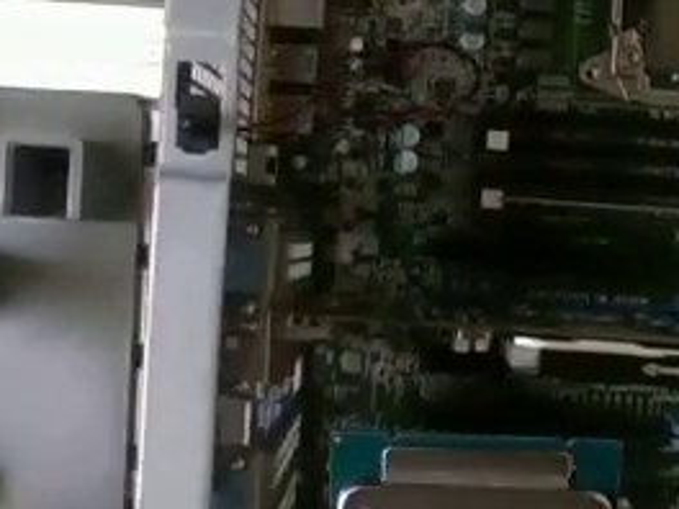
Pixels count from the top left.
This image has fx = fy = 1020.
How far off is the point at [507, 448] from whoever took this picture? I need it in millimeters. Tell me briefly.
The depth of the point at [507, 448] is 164 mm.
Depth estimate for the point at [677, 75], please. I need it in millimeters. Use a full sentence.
The camera is separated from the point at [677, 75] by 364 mm.
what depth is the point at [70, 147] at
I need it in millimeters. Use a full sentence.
Along the camera's viewing axis, the point at [70, 147] is 357 mm out.
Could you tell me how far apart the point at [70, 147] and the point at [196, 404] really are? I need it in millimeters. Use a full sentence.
From the point at [70, 147] to the point at [196, 404] it is 161 mm.
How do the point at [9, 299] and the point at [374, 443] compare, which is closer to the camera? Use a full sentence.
Checking the point at [9, 299] against the point at [374, 443], the one with less depth is the point at [374, 443].
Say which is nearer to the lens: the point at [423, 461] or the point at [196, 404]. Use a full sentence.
The point at [423, 461] and the point at [196, 404] differ in depth, and the closer of them is the point at [423, 461].
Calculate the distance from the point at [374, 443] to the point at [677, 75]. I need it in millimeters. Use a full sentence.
Between the point at [374, 443] and the point at [677, 75], the distance is 252 mm.
